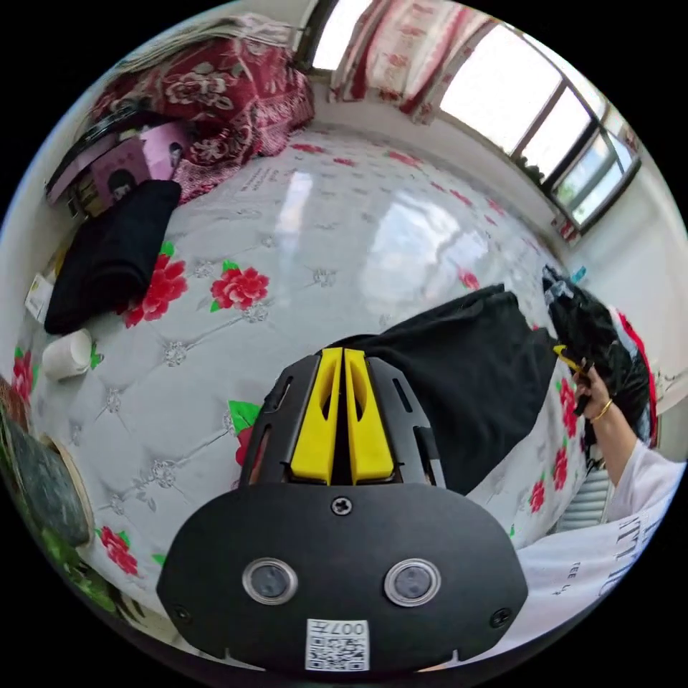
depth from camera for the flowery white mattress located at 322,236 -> 32.0 cm
